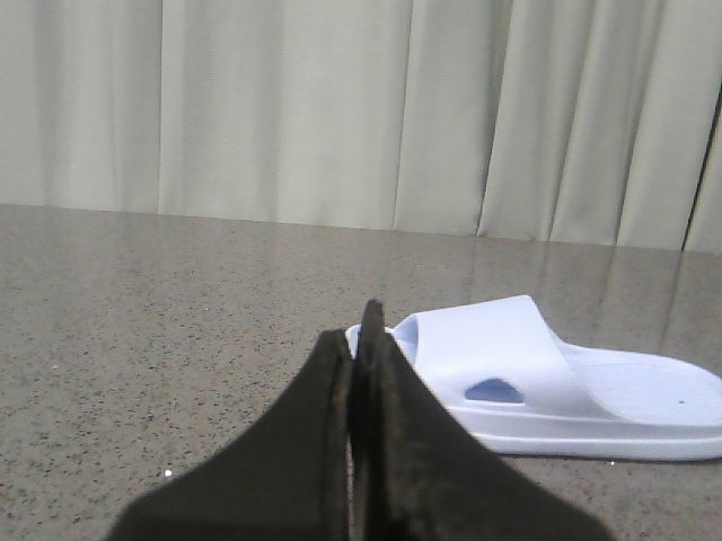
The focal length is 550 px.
Depth reading at pixel (323, 175)? 731 millimetres
Which one is closer to the lens, pixel (106, 485) or pixel (190, 358), in this image? pixel (106, 485)
am i right that pixel (173, 129) is further from camera than pixel (622, 466) yes
How far does pixel (190, 358) sit from pixel (622, 466)? 264 millimetres
